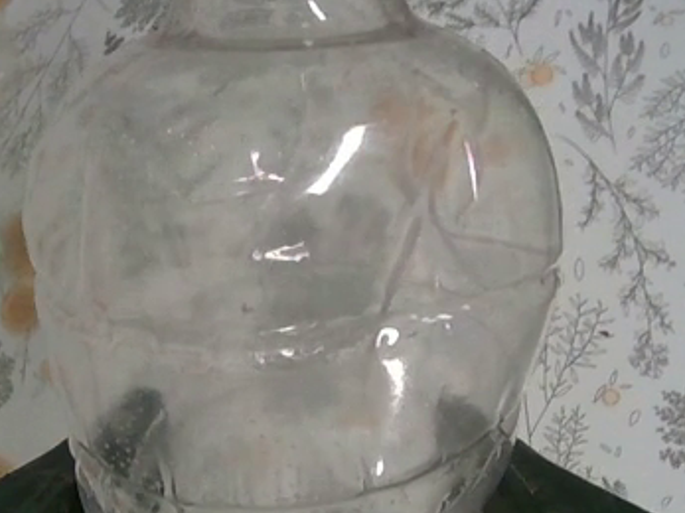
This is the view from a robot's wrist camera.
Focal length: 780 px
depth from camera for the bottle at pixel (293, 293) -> around 0.068 m
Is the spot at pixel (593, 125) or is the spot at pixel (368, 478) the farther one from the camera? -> the spot at pixel (593, 125)
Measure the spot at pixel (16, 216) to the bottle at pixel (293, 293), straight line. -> around 0.438 m
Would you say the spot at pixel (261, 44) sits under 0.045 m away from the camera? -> no
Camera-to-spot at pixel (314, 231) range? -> around 0.069 m
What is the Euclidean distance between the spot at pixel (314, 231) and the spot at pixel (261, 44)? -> around 0.019 m
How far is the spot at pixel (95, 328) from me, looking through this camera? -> around 0.073 m
